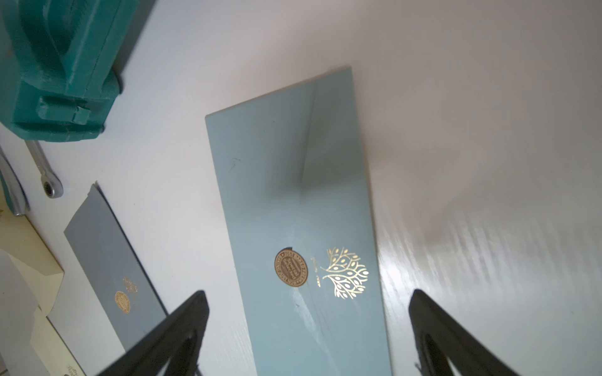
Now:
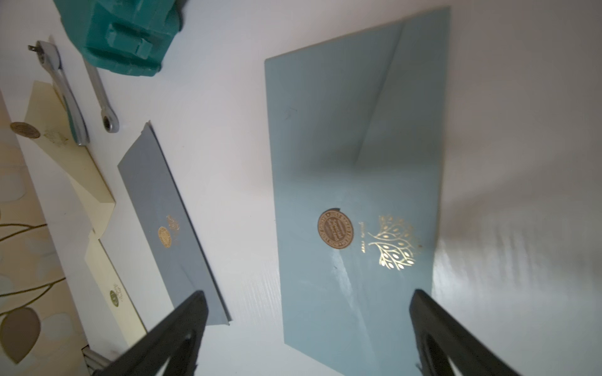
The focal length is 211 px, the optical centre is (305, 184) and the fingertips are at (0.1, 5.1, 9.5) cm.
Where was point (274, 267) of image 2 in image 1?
[240, 315]
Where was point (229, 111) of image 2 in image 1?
[177, 164]
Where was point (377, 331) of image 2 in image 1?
[345, 363]
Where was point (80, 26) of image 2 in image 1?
[6, 104]
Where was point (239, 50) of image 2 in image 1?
[180, 109]
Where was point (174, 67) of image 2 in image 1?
[118, 127]
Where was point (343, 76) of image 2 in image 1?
[275, 126]
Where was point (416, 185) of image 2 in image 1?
[351, 217]
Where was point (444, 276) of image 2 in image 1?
[392, 296]
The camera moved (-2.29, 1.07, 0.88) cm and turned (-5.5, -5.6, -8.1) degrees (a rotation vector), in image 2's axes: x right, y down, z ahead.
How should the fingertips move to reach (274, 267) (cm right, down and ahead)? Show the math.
Same point in image 1: (240, 315)
Lens distortion: small
With the camera's turn undone = (240, 315) rotated by (5.5, 5.6, 8.1) degrees = (250, 277)
Disparity in x = 250 - 274 = -24 px
Pixels from centre = 250 - 305 = -55 px
Depth = (focal length * move right - pixels from centre * move ahead) / disparity = (211 * (-2.29) - (-55) * 0.88) / (-24) = (-483.19 - (-48.4)) / (-24) = -434.79 / (-24) = 18.1 cm
Right of the camera: about -2.7 cm
Down from the camera: about 6.6 cm
Offset = (right, down, depth) - fingertips = (-2.7, 6.6, 18.1) - (0.1, 5.1, 9.5) = (-2.8, 1.5, 8.6) cm
Between the fingers? no
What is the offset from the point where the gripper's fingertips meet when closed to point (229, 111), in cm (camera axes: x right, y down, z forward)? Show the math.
Same point in image 1: (177, 164)
Lens distortion: small
With the camera's turn undone = (177, 164) rotated by (5.5, 5.6, 8.1) degrees = (207, 129)
Disparity in x = 207 - 229 = -22 px
Pixels from centre = 207 - 305 = -98 px
Depth = (focal length * move right - pixels from centre * move ahead) / disparity = (211 * (-2.29) - (-98) * 0.88) / (-22) = (-483.19 - (-86.24)) / (-22) = -396.95 / (-22) = 18.0 cm
Right of the camera: about -6.5 cm
Down from the camera: about -5.9 cm
Offset = (right, down, depth) - fingertips = (-6.5, -5.9, 18.0) - (0.1, 5.1, 9.5) = (-6.6, -11.0, 8.5) cm
Between the fingers? no
